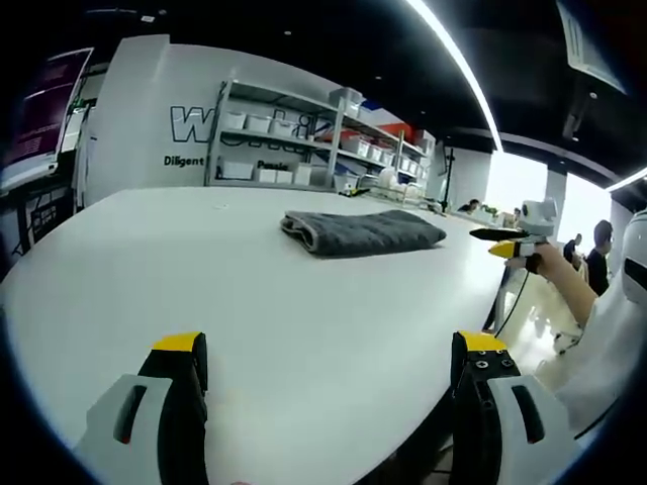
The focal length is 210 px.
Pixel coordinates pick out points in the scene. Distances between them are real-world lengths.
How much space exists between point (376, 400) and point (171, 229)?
0.387 m

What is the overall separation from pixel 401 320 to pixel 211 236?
0.295 metres

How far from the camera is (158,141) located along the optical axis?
171.1 cm

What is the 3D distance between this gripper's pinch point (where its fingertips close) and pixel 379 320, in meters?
0.075

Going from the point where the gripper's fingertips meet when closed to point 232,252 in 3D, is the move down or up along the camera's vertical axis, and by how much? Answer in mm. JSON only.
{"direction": "up", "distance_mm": 37}

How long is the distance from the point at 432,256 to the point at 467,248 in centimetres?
23.6

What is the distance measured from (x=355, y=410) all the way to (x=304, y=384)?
33 millimetres

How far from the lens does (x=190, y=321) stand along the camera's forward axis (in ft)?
0.428

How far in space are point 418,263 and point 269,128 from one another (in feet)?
8.416

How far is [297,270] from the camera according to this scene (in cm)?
25.2

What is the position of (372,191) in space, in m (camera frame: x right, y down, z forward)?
(0.324, -0.366, 1.507)

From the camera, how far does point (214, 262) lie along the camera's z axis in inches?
9.10

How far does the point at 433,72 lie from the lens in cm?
223.8

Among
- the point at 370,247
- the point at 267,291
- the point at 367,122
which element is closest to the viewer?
the point at 267,291

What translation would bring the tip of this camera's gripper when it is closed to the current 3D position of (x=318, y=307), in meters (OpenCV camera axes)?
(-0.006, 0.009, 0.061)

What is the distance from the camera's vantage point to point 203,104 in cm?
191.1

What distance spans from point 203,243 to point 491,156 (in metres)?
6.979

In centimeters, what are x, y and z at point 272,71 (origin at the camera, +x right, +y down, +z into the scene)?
(-79.8, -245.1, 227.4)

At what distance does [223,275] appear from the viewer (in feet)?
0.680

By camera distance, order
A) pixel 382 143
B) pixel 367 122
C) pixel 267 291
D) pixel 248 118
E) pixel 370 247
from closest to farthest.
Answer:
pixel 267 291 → pixel 370 247 → pixel 248 118 → pixel 367 122 → pixel 382 143

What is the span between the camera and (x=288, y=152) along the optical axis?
9.609 ft

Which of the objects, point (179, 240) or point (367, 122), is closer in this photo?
point (179, 240)

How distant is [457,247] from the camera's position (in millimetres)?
517

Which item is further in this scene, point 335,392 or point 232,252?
point 232,252

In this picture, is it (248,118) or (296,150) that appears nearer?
(248,118)

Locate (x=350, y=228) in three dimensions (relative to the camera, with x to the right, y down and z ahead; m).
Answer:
(0.036, -0.021, 0.349)

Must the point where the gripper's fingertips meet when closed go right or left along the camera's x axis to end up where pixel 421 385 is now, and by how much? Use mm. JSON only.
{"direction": "right", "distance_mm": 64}
